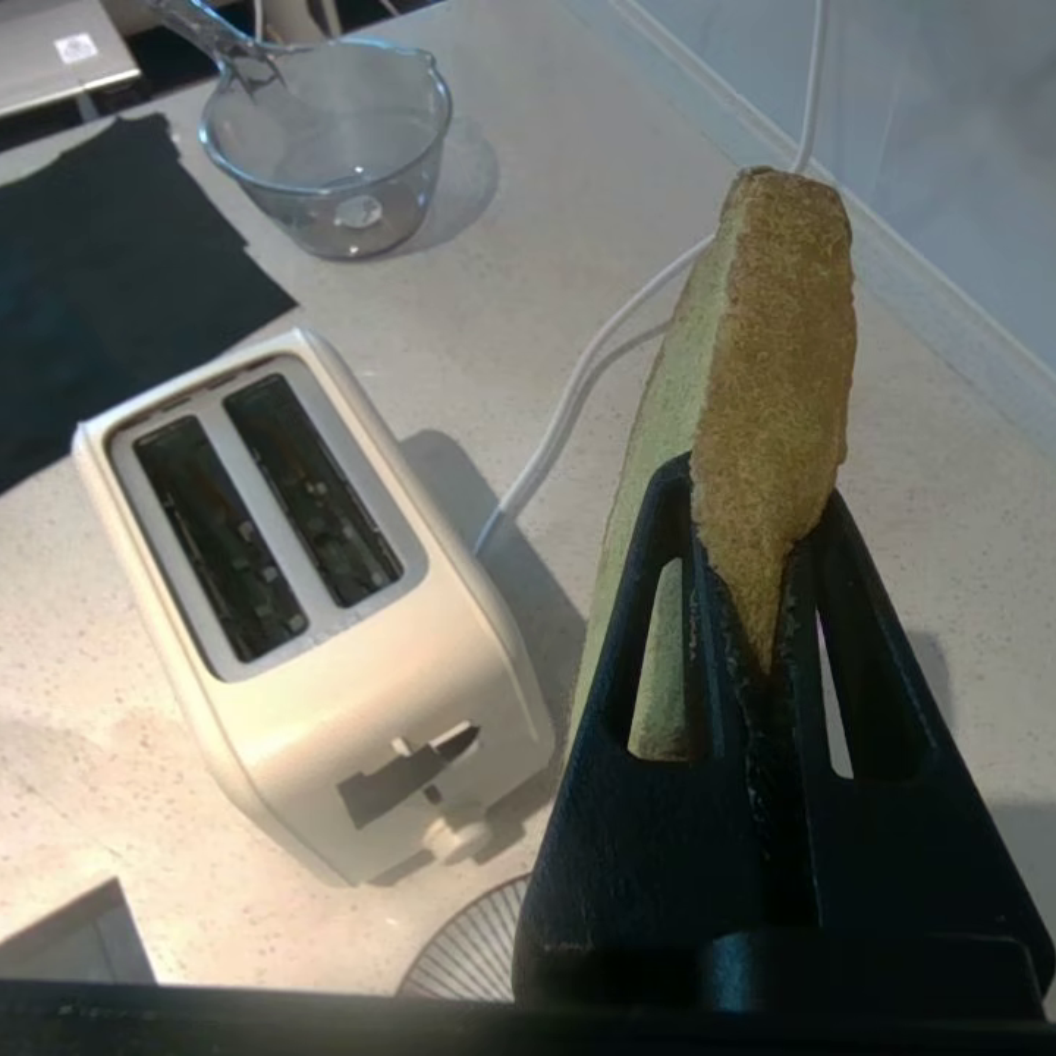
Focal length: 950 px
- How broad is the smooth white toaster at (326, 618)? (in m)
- 0.123 m
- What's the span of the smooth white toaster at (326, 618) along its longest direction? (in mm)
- 255 mm
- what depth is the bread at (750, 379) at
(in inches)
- 4.3 in
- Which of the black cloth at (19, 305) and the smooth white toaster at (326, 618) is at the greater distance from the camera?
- The black cloth
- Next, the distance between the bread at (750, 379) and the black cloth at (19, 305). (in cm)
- 75.7 cm
